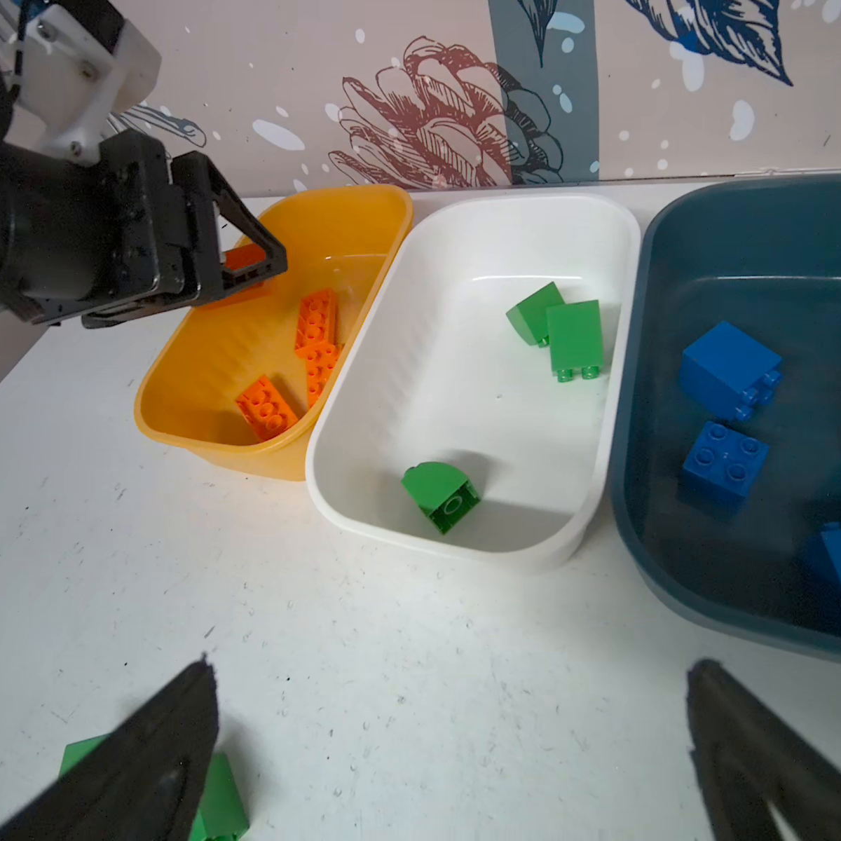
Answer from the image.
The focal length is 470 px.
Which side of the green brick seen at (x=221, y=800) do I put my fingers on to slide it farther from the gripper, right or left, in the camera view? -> right
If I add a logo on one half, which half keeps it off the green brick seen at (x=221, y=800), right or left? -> right
